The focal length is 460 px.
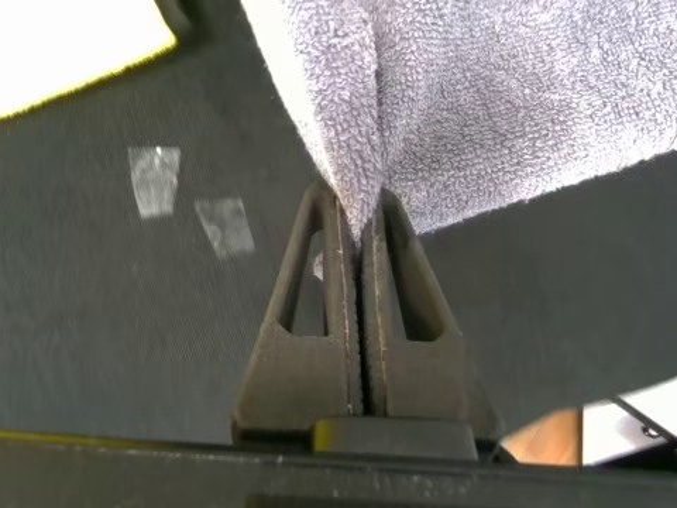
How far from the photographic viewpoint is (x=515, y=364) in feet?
0.824

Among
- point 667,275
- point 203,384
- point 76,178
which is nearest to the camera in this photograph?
point 76,178

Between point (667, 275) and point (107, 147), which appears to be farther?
point (667, 275)

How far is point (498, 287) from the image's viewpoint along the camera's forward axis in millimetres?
238

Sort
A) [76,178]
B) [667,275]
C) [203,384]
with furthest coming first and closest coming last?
[667,275]
[203,384]
[76,178]

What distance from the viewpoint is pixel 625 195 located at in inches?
9.69

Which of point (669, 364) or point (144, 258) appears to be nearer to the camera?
point (144, 258)

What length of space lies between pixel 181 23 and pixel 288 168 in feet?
0.232

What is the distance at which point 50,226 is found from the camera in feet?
0.573

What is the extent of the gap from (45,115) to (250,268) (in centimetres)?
10.2

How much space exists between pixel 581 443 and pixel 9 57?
0.336 m

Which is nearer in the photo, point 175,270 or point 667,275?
point 175,270

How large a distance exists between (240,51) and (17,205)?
0.109 metres

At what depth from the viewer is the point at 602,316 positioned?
0.259 m

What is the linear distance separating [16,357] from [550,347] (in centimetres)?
26.1

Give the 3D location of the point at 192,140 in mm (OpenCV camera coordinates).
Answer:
(-60, -47, 183)

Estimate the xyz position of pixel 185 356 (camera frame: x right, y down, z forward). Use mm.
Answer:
(-70, 47, 202)

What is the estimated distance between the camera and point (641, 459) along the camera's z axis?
286mm

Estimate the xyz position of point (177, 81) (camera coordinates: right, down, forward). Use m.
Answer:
(-0.065, -0.069, 0.176)

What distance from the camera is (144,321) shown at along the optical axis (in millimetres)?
194

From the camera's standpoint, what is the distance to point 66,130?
0.554ft

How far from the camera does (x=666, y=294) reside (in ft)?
0.874

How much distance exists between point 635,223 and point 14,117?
0.295 m
